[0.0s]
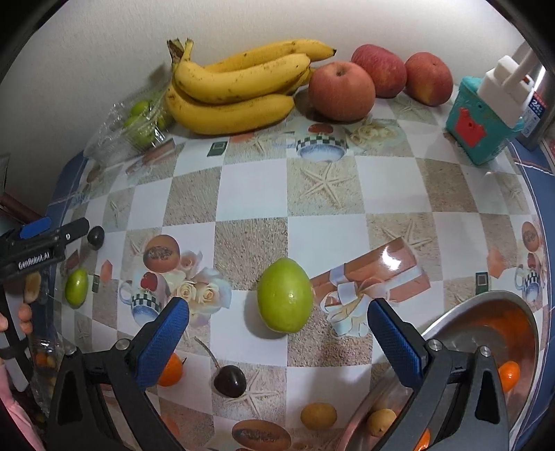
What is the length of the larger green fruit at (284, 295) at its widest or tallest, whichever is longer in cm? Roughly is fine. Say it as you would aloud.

Five centimetres

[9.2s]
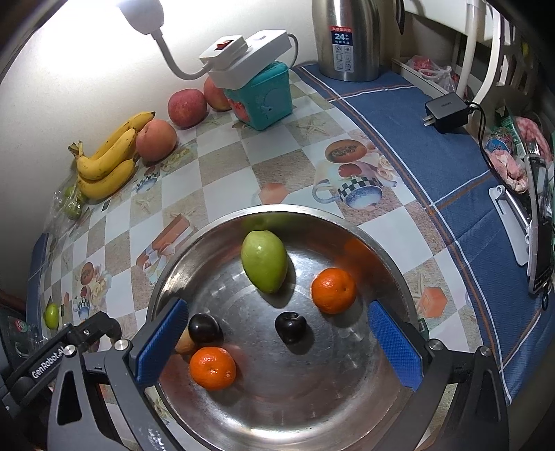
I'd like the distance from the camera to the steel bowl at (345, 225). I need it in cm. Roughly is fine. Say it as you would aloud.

Seventeen centimetres

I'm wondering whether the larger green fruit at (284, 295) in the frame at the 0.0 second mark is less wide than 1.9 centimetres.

No

